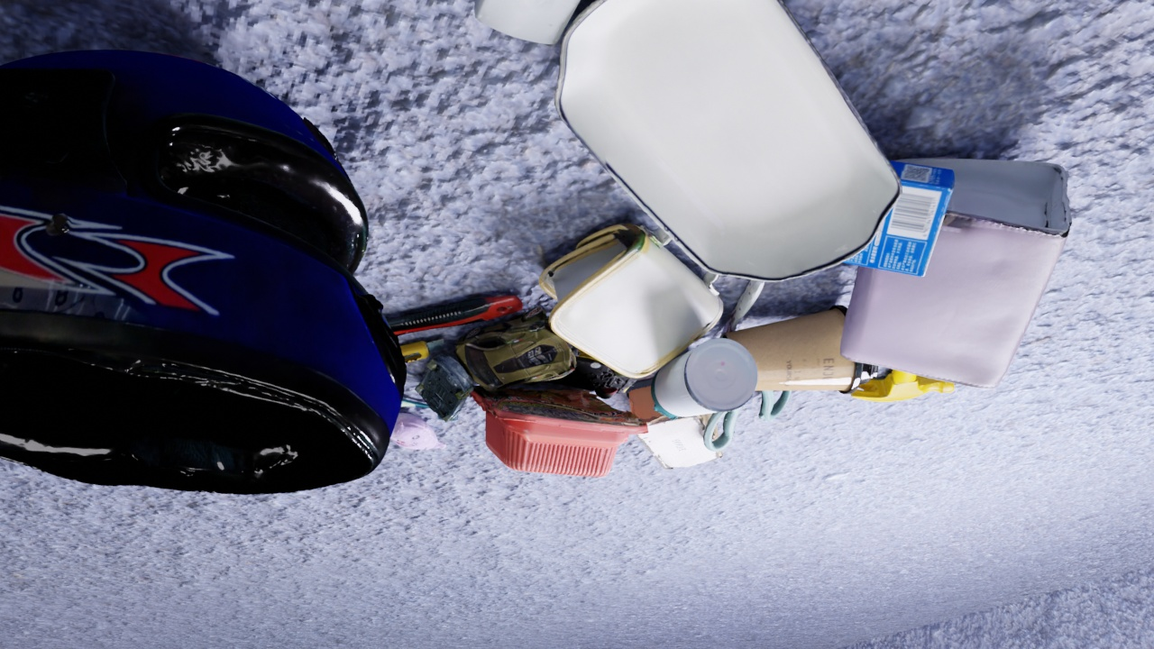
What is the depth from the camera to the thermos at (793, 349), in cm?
84.9
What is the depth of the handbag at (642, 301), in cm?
75.6
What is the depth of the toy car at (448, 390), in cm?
89.9
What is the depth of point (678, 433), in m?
0.999
